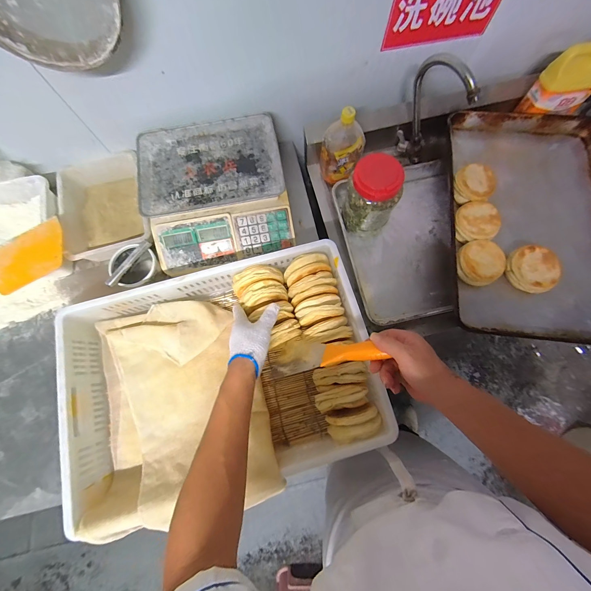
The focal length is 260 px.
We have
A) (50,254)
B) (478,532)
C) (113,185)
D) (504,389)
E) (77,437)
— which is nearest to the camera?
(478,532)

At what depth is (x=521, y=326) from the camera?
2.045ft

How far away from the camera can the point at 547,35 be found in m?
0.639

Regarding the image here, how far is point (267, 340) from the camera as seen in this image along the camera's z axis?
1.536ft

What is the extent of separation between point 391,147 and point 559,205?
1.535 feet

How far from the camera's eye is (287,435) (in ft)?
1.905

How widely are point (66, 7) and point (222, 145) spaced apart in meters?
0.311

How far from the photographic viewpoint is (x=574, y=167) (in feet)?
2.332

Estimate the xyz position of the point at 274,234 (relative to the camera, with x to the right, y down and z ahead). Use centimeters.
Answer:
(-5.1, -15.2, 64.8)

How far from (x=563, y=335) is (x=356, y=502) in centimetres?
59.2

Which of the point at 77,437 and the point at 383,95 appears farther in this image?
the point at 383,95

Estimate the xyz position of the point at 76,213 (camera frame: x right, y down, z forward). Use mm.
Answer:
(-588, -220, 719)

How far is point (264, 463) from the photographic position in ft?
1.570

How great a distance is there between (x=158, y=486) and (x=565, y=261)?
103.0cm

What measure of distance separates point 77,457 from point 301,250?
0.593 metres

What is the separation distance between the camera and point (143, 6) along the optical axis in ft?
1.654

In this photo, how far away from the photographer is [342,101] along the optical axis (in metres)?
0.716

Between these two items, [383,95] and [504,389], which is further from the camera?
[504,389]

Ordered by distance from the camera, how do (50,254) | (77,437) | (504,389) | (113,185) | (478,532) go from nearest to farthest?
(478,532) → (77,437) → (50,254) → (113,185) → (504,389)

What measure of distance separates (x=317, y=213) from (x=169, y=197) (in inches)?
14.92

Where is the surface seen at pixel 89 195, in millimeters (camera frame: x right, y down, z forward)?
(-581, -285, 756)

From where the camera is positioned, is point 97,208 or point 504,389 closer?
point 97,208

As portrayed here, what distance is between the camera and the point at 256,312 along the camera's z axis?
1.750 feet
